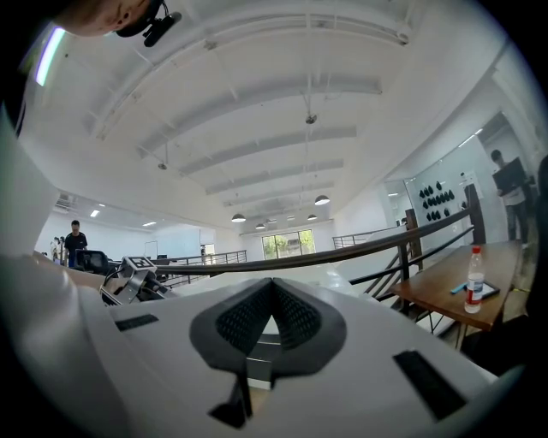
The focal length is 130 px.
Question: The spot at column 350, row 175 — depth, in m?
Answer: 4.15 m

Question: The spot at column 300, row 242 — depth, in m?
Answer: 6.49 m

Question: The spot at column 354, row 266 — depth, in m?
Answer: 1.96 m

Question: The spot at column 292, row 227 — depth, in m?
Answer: 6.66 m

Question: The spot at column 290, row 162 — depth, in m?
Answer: 4.11 m

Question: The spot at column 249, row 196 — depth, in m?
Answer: 5.69 m

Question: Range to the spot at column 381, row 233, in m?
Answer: 2.11 m

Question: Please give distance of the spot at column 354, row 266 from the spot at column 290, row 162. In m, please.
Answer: 3.53 m

